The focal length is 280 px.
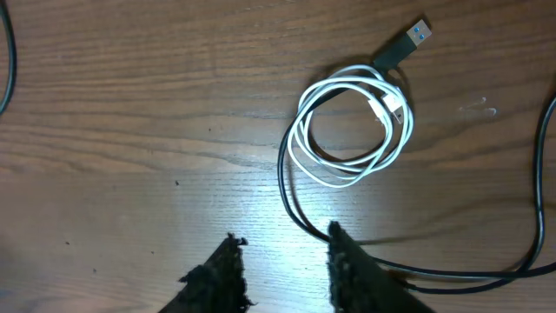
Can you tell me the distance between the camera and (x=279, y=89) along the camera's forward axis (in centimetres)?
22.6

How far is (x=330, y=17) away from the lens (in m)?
0.201

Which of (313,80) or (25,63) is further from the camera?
(25,63)

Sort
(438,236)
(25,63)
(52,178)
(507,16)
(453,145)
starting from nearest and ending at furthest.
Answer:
1. (507,16)
2. (453,145)
3. (438,236)
4. (25,63)
5. (52,178)

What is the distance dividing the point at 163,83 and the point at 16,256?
1.101ft

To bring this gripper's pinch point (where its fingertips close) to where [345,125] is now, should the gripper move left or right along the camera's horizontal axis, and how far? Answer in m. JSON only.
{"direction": "right", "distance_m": 0.056}

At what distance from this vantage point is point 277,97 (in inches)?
9.00

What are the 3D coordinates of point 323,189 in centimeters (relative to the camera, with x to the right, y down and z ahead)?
(4.3, 3.0, 24.9)

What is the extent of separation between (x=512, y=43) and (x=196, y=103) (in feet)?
0.769

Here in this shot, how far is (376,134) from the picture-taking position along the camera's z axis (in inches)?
8.79

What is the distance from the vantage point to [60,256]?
0.350 m

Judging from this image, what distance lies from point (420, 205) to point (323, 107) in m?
0.117

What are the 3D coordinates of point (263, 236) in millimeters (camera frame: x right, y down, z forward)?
(-11, 80, 279)

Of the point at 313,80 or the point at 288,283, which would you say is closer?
the point at 313,80

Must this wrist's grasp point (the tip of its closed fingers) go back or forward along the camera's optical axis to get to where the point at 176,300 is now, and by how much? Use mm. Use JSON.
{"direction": "back", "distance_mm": 36}

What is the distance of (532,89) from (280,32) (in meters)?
0.180

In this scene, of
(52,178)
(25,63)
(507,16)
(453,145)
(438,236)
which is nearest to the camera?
(507,16)

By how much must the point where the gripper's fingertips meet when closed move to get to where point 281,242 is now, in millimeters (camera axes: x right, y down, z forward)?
(7, 50, 182)

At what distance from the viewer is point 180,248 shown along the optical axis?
12.05 inches

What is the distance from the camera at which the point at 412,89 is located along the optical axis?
0.680ft

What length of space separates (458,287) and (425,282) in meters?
0.028

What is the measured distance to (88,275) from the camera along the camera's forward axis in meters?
0.352

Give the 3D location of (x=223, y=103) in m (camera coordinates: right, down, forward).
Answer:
(-0.044, -0.044, 0.239)

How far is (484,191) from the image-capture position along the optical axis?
0.728 feet

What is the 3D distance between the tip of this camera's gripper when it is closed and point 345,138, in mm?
154

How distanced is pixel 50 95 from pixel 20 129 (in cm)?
6.2

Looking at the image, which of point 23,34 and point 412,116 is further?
point 23,34
